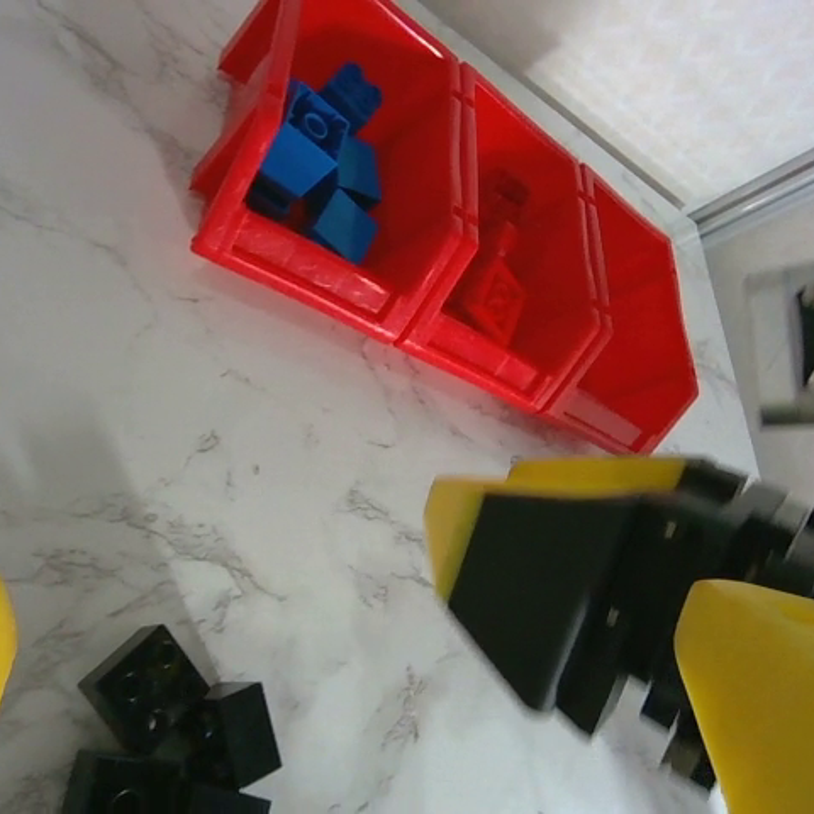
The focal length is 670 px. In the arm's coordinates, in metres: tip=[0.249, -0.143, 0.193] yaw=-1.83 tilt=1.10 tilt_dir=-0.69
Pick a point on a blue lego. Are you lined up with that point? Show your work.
Blue lego: at (346, 92)
Spot straight below the gripper: (8, 659)
Gap right in the image ~ 0.106 m
Gap up in the image ~ 0.309 m
Image right, in the arm's axes = (cos(yaw), sin(yaw)) = (cos(-1.83), sin(-1.83)) = (-0.256, -0.967)
Image up, in the arm's axes = (-sin(yaw), cos(yaw)) = (0.967, -0.256)
Move = gap right * image right + gap up * image up = 0.106 * (-0.256, -0.967) + 0.309 * (0.967, -0.256) = (0.272, -0.182) m
New position = tip + move = (0.249, -0.143) + (0.272, -0.182) = (0.521, -0.325) m
Distance to move = sqrt(0.272**2 + (-0.182)**2) = 0.327 m
Lined up (within 0.02 m)? 0.327 >= 0.02, so no
